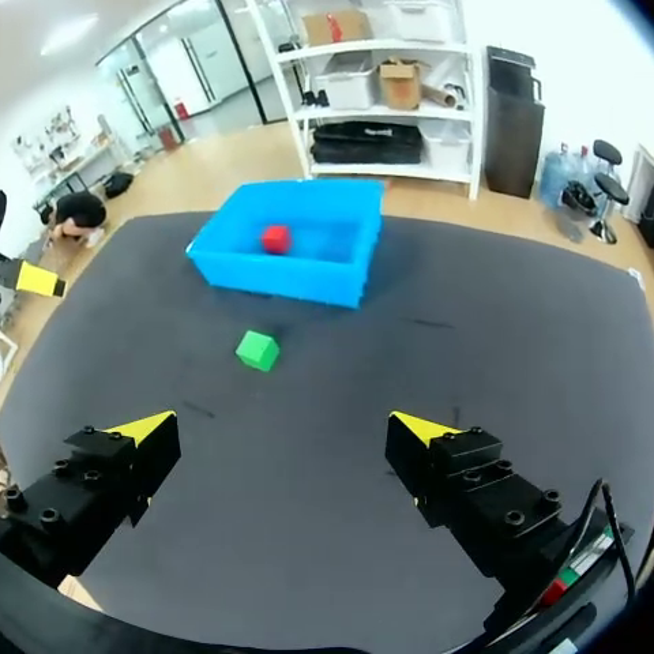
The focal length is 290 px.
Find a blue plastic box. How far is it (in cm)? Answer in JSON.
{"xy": [330, 217], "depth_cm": 41.3}
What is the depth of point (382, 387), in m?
0.267
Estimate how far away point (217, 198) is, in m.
2.062
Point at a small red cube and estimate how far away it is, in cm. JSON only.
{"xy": [275, 237], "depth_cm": 38.7}
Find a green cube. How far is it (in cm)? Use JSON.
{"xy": [258, 350], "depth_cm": 29.5}
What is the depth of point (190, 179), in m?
2.484
